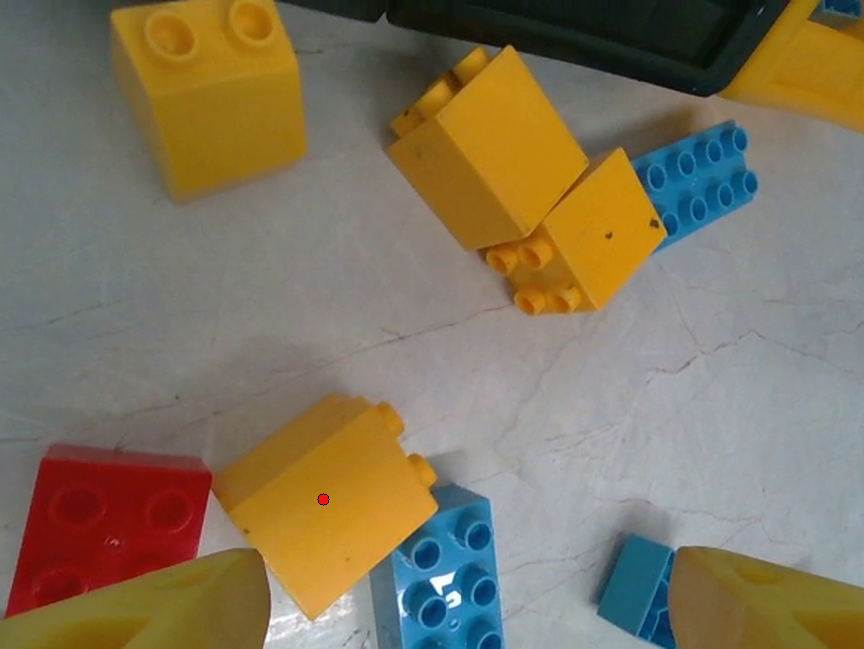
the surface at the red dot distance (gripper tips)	47 millimeters
